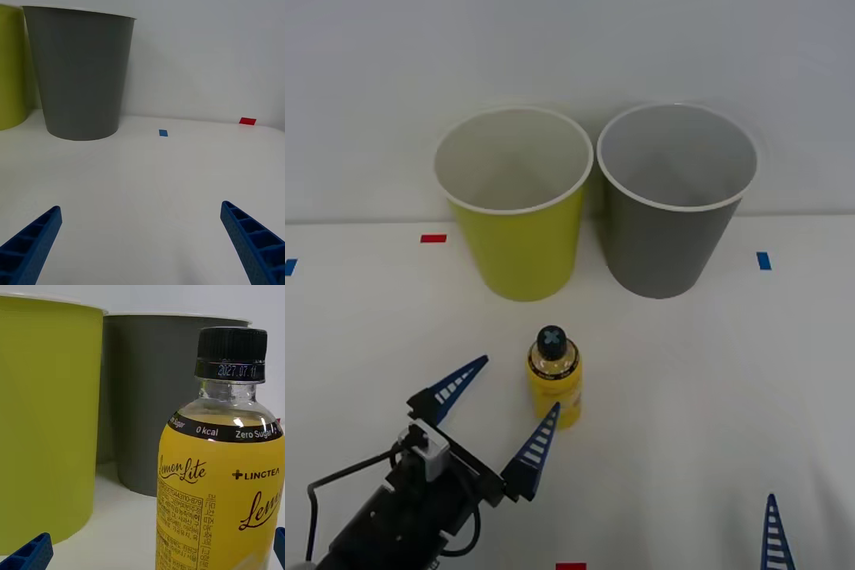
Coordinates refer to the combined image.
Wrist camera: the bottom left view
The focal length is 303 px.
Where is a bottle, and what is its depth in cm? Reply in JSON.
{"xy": [217, 529], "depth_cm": 13.2}
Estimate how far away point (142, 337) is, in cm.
32.8
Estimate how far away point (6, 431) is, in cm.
24.7
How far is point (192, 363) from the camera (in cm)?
33.9
